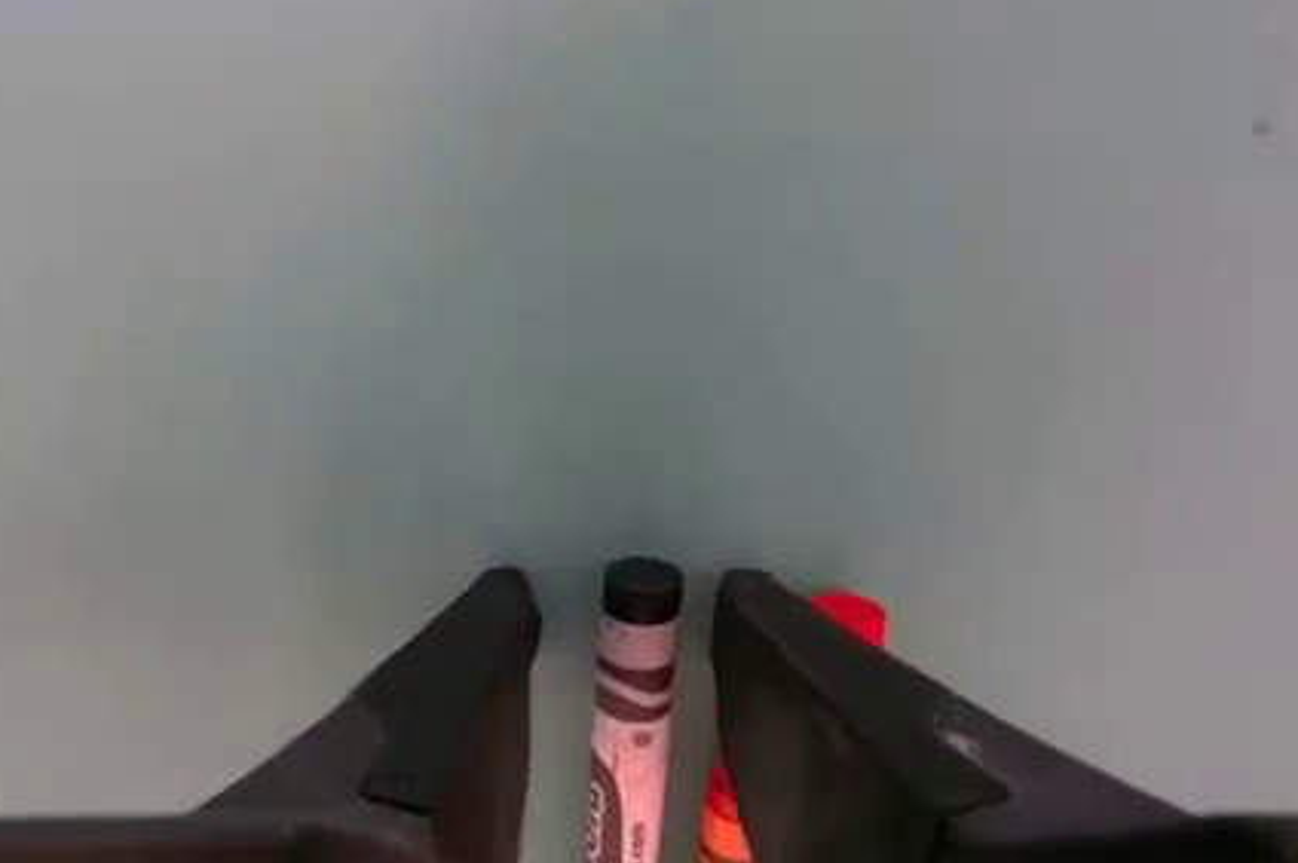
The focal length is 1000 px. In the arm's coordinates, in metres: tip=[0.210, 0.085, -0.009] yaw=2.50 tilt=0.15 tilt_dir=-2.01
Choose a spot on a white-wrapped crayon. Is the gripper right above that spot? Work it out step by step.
White-wrapped crayon: at (629, 760)
Spot straight below the gripper: (619, 619)
Offset right in the image ≈ 0.001 m
Offset up in the image ≈ -0.013 m
Image right, in the arm's axes = (cos(yaw), sin(yaw)) = (cos(2.50), sin(2.50)) = (-0.801, 0.598)
Image up, in the arm's axes = (-sin(yaw), cos(yaw)) = (-0.598, -0.801)
Move = offset right * image right + offset up * image up = 0.001 * (-0.801, 0.598) + (-0.013) * (-0.598, -0.801) = (0.007, 0.011) m
Target = tip + move = (0.210, 0.085) + (0.007, 0.011) = (0.217, 0.096) m
Length of the move = sqrt(0.007^2 + 0.011^2) = 0.013 m
Lined up (within 0.02 m)? 0.013 < 0.02, so yes
